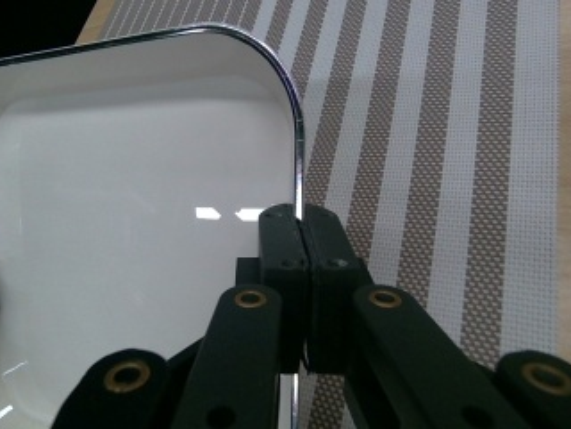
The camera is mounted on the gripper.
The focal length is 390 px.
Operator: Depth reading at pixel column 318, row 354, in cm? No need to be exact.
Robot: 8 centimetres
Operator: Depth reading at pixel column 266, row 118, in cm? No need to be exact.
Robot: 12 centimetres
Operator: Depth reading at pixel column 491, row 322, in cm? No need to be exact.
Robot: 13 centimetres
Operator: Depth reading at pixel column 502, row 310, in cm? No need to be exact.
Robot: 13 centimetres
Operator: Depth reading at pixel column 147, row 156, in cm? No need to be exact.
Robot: 14 centimetres
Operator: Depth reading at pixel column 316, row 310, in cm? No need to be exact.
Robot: 7 centimetres
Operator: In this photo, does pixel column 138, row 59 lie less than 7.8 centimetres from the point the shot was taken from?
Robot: No
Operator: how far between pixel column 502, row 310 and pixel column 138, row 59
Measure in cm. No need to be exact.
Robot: 14 centimetres
